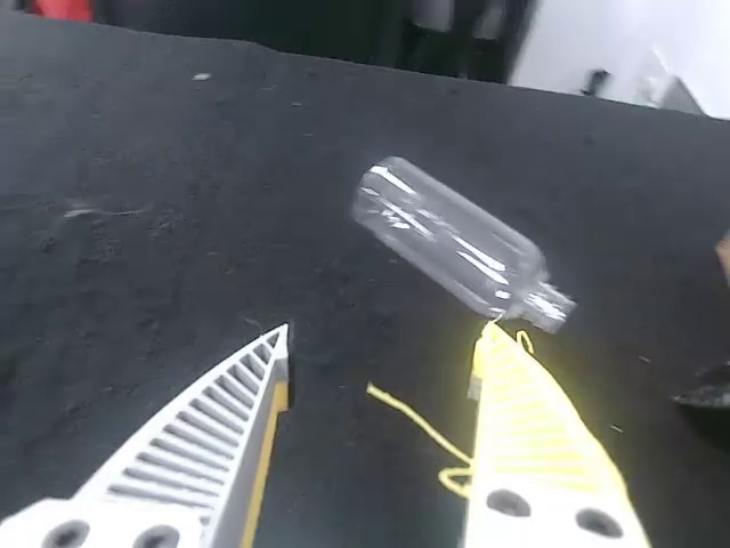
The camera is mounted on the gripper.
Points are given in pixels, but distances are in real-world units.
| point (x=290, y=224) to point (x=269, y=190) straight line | 0.030 m |
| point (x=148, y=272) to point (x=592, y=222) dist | 0.251 m |
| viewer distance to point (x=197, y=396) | 0.105 m |
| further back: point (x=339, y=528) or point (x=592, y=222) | point (x=592, y=222) |
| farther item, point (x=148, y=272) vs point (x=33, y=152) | point (x=33, y=152) |
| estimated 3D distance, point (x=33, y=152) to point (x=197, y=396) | 0.258 m |
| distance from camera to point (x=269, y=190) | 0.297 m |
